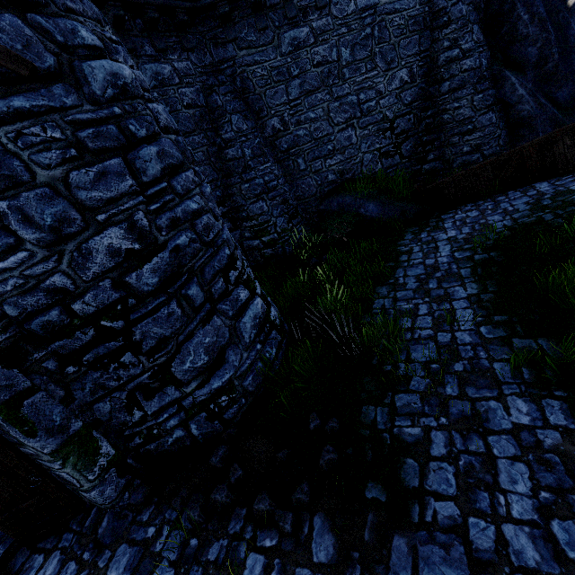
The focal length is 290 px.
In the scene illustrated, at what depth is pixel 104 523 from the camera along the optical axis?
3859mm

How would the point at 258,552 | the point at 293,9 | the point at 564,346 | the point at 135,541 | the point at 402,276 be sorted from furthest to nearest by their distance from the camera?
the point at 293,9, the point at 402,276, the point at 564,346, the point at 135,541, the point at 258,552

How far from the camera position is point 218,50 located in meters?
9.06

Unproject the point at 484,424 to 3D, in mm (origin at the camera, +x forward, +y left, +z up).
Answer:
(3432, -2354, -1635)

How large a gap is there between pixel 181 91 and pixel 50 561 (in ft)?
34.1

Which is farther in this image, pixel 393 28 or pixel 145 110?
pixel 393 28

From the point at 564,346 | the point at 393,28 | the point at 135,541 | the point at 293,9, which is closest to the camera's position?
the point at 135,541

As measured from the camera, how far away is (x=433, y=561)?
2541 mm

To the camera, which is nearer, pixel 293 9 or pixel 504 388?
pixel 504 388

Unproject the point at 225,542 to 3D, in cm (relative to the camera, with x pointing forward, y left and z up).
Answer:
(325, 70, -288)

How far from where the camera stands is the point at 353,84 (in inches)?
400

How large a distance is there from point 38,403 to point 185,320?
187 centimetres

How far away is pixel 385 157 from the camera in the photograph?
37.4 ft

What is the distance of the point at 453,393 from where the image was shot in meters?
3.89

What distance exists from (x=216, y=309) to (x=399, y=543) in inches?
152

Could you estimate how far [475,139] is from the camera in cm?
1029

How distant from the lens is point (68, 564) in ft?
11.8

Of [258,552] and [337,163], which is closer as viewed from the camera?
[258,552]

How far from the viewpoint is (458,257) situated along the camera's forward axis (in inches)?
265

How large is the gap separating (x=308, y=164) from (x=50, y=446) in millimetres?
10640

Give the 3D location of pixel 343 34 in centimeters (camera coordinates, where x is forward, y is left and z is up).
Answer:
(950, -186, 836)

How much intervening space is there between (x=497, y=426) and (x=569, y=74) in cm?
1334

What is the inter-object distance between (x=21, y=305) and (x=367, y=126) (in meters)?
11.5
